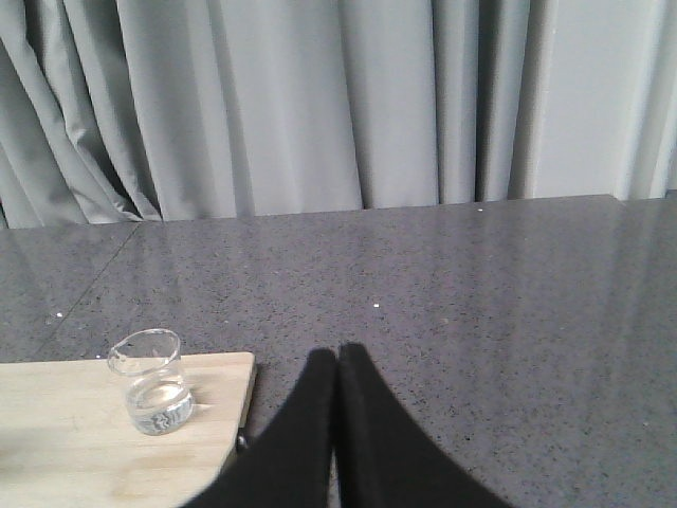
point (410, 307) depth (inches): 20.7
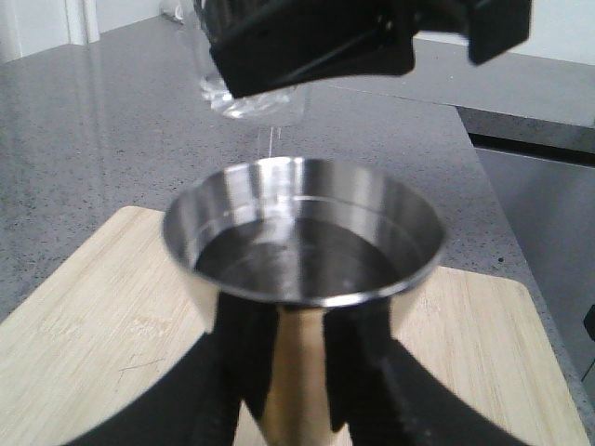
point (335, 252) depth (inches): 4.1
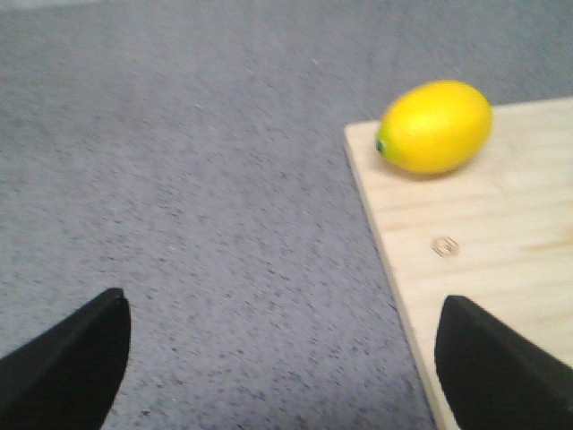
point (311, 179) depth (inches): 14.2
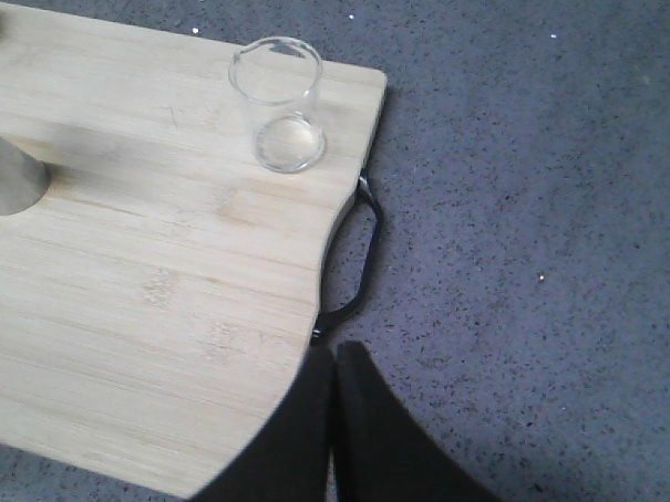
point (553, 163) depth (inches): 13.6
